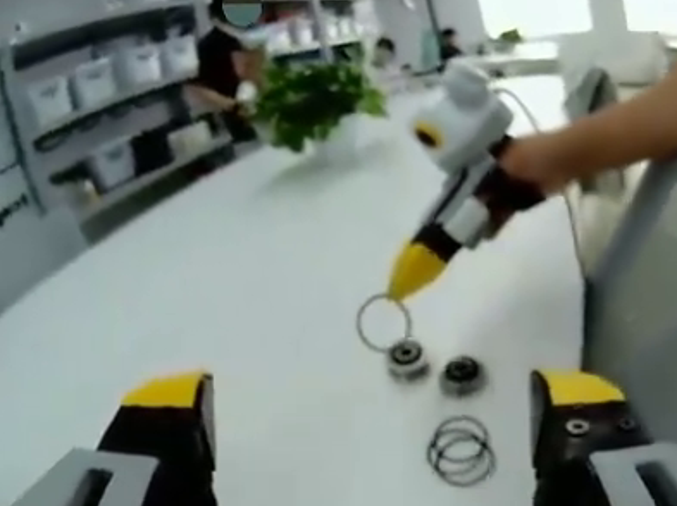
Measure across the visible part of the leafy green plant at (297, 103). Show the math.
Actual size ~ 29.5 cm
Edges: (258, 120), (364, 75)
Apparent size = sqrt((364 - 258)**2 + (120 - 75)**2) = 115 px
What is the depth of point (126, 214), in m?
2.249
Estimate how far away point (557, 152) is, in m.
0.277
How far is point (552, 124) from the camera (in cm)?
90.1
